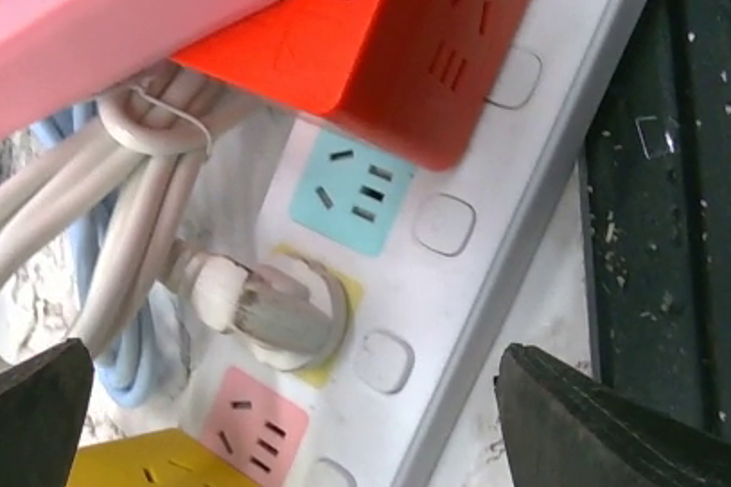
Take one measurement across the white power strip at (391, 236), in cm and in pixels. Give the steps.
True span ≈ 7.9 cm
Endpoints: (273, 183), (515, 291)
Span in the image = √((515 - 273)² + (291 - 183)²) = 265 px
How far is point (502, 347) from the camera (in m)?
0.213
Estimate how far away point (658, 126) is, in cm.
20.0
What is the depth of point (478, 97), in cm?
18.0
